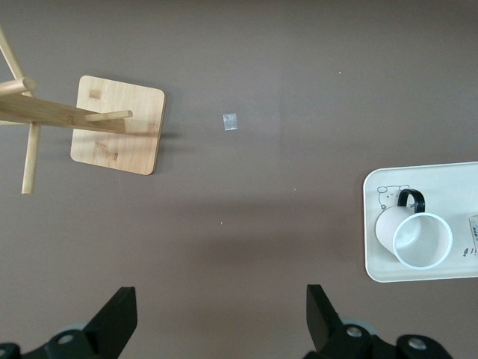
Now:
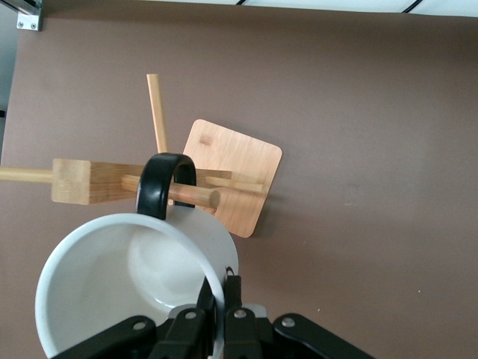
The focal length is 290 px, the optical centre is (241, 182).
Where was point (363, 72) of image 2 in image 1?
[220, 13]
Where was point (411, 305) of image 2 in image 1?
[291, 201]
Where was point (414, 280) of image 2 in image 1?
[290, 181]
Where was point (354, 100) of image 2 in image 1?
[217, 39]
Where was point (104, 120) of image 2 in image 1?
out of view
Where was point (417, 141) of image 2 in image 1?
[273, 67]
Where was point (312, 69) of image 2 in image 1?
[177, 16]
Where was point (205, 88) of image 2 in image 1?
[85, 46]
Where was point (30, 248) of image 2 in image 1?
out of view
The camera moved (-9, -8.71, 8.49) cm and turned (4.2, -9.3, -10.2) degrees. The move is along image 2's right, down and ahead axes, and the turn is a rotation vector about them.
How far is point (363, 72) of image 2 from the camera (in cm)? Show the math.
Same point in image 1: (220, 13)
Lens distortion: small
Without the rotation = (220, 13) rotated by (-4.2, 9.3, 10.2) degrees = (294, 42)
Disparity in x = 294 − 363 = -69 px
Pixels from centre = 294 − 241 = 53 px
Depth = (focal length × move right − pixels from centre × move ahead) ÷ disparity = (290 × (-9) − 53 × 8.49) ÷ (-69) = (-2610 − 449.97) ÷ (-69) = -3059.97 ÷ (-69) = 44.3 cm
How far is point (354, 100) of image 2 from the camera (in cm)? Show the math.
Same point in image 1: (217, 39)
Lens distortion: small
Without the rotation = (217, 39) rotated by (-4.2, 9.3, 10.2) degrees = (287, 66)
Disparity in x = 287 − 354 = -67 px
Pixels from centre = 287 − 241 = 46 px
Depth = (focal length × move right − pixels from centre × move ahead) ÷ disparity = (290 × (-9) − 46 × 8.49) ÷ (-67) = (-2610 − 390.54) ÷ (-67) = -3000.54 ÷ (-67) = 44.8 cm
